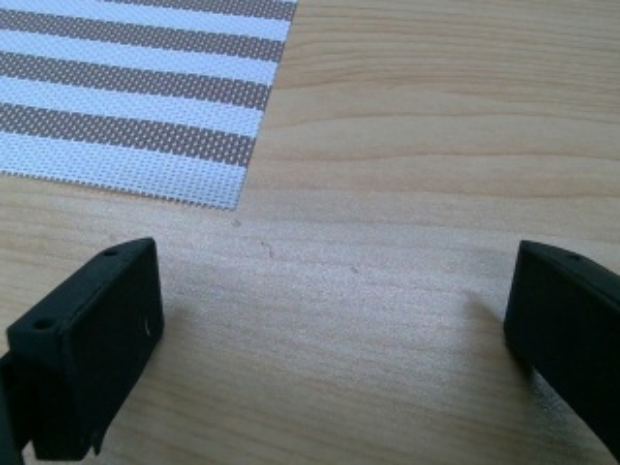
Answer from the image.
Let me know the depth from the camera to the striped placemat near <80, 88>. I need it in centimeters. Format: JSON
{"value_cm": 13.6}

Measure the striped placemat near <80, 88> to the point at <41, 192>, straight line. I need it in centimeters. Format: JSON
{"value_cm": 4.2}

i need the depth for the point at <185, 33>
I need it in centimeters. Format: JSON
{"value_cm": 15.0}

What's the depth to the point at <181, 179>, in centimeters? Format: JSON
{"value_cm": 12.0}

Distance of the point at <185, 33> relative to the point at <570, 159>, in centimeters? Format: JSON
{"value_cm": 13.5}

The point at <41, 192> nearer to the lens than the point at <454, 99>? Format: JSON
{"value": true}

